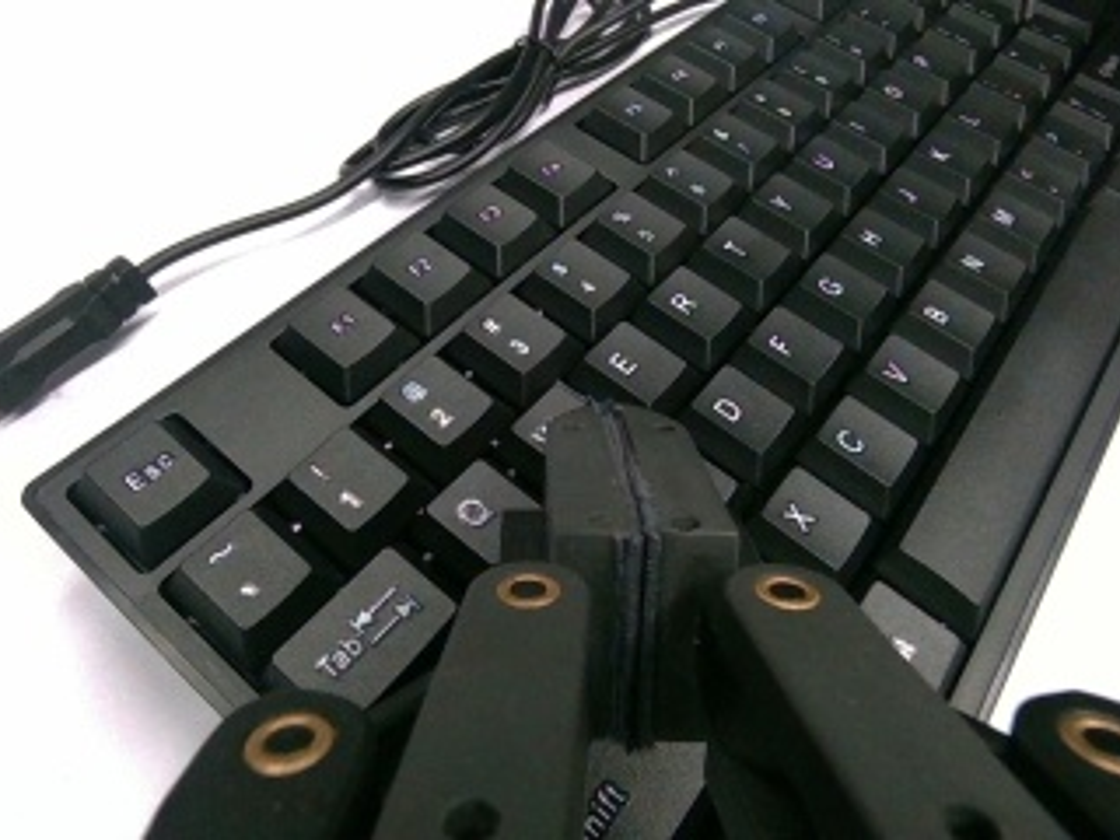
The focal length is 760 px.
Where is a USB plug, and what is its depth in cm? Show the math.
Location: (8, 365)
Endpoints: (9, 329), (46, 379)
Apparent span = √((46 - 9)² + (379 - 329)²) = 62 px
True span ≈ 1.1 cm
Distance = focal length · true span / apparent span = 760 · 1.1 / 62 = 13.5 cm
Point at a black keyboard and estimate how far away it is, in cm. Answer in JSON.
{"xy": [827, 246], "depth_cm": 16.0}
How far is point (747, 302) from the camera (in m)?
0.146
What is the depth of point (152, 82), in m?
0.198
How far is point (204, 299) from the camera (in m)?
0.157
